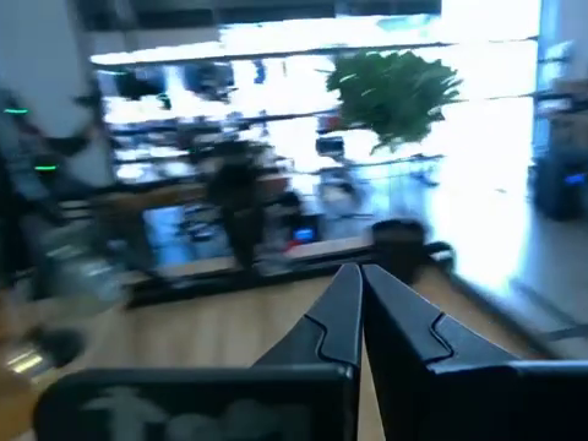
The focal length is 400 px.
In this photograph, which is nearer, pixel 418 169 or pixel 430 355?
pixel 430 355

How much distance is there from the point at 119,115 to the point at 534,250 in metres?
2.90

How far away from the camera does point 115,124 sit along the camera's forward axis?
7.130 feet

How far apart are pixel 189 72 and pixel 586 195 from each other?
366.1cm

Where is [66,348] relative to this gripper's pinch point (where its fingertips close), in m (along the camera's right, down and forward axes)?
(-0.225, 0.098, 0.268)

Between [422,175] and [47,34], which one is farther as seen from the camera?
[422,175]

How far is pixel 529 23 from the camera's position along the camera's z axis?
372.8 cm

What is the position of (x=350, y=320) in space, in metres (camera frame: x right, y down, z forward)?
(0.011, 0.018, 0.072)

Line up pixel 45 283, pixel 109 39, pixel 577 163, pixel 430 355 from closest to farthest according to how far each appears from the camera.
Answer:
pixel 430 355
pixel 45 283
pixel 577 163
pixel 109 39

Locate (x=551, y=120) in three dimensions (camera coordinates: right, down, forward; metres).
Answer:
(2.409, -0.933, 3.465)

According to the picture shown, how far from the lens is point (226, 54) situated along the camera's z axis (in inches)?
147.82

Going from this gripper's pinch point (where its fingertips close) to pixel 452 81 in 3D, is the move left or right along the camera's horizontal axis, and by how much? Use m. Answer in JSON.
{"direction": "right", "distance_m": 0.221}

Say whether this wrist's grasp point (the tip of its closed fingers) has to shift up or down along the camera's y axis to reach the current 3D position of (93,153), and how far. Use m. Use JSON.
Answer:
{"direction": "up", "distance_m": 0.339}

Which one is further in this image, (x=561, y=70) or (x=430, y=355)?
(x=561, y=70)

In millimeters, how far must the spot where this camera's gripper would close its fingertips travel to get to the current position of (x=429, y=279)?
690

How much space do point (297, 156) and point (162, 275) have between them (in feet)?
11.23

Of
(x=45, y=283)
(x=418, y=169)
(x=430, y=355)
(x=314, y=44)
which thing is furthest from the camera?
(x=418, y=169)

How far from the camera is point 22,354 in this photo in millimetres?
320

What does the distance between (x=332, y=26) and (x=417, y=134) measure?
12.202 ft

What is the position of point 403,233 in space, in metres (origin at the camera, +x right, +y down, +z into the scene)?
(0.208, 0.024, 0.734)

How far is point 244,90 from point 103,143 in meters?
2.11

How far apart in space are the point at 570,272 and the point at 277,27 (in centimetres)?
321.8

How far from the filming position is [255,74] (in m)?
3.85

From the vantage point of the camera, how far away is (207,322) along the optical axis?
687 millimetres

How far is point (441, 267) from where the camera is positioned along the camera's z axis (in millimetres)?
765

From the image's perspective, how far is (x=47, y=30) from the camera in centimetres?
223.5

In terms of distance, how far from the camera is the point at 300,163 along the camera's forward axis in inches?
162.41
